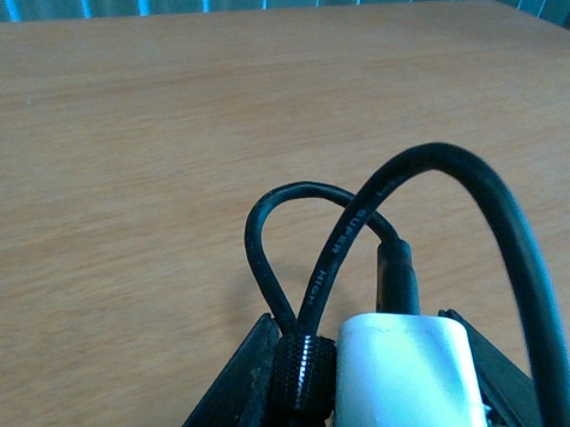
sensor-to-white charger near (413,426) distance - 6.4 cm
d(the surface at (400,258), the surface at (495,196)) - 4.4 cm
the surface at (455,288) distance from viewpoint - 17.5 cm
the surface at (495,196) depth from viewpoint - 6.1 cm
